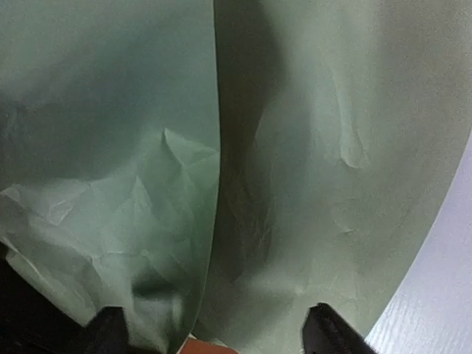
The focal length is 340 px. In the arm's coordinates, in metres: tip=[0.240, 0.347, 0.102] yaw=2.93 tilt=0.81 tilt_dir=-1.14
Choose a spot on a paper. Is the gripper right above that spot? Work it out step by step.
Paper: pixel (355, 23)
Going straight down, the gripper lands at: (315, 267)
Error right in the image ≈ 0.036 m
Error up in the image ≈ 0.137 m
Image right, in the arm's axes = (cos(yaw), sin(yaw)) = (cos(2.93), sin(2.93)) = (-0.978, 0.210)
Image up, in the arm's axes = (-sin(yaw), cos(yaw)) = (-0.210, -0.978)
Move = error right * image right + error up * image up = 0.036 * (-0.978, 0.210) + 0.137 * (-0.210, -0.978) = (-0.064, -0.126) m
New position = tip + move = (0.240, 0.347) + (-0.064, -0.126) = (0.176, 0.221) m
Distance to move = sqrt((-0.064)^2 + (-0.126)^2) = 0.141 m
Lined up (within 0.02 m)? 0.141 >= 0.02, so no
